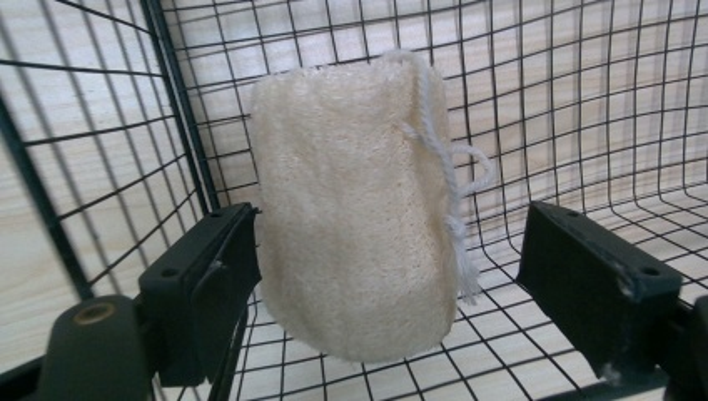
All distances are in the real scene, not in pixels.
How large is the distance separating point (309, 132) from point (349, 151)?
10 mm

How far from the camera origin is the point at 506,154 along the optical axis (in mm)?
160

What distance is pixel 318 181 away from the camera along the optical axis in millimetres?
88

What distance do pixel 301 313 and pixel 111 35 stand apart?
0.12m

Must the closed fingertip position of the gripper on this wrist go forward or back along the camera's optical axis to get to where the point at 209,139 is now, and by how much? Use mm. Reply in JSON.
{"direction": "forward", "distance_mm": 26}

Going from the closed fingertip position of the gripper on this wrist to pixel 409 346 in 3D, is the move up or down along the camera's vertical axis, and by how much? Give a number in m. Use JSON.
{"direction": "down", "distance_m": 0.031}

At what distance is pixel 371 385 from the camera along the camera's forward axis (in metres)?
0.18

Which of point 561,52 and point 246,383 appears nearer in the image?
point 561,52

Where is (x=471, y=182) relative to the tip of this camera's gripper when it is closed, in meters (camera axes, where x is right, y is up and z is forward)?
(0.041, 0.015, 0.044)

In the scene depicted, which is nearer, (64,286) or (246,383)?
(64,286)

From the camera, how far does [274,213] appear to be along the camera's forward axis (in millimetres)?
80

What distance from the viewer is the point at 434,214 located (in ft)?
0.31

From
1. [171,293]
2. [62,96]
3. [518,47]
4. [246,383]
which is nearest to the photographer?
[171,293]

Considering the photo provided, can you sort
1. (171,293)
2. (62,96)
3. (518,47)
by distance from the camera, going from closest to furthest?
(171,293)
(62,96)
(518,47)

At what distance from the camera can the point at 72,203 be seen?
5.47 inches

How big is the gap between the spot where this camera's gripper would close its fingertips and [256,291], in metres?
0.08

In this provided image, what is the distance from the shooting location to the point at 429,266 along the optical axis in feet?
0.31

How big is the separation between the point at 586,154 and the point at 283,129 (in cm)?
14.7

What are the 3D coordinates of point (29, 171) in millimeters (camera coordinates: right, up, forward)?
(-53, 5, 59)

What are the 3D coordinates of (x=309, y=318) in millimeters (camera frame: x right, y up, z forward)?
(-12, -31, 96)

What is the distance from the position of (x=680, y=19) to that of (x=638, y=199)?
80 millimetres

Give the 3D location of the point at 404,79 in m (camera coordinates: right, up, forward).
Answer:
(0.012, 0.028, 0.083)

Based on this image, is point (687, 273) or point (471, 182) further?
point (687, 273)

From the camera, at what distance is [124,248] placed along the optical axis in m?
0.15

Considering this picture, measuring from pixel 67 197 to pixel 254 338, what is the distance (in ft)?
0.31

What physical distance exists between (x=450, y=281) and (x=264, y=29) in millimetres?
109

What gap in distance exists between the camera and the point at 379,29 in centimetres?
13.9
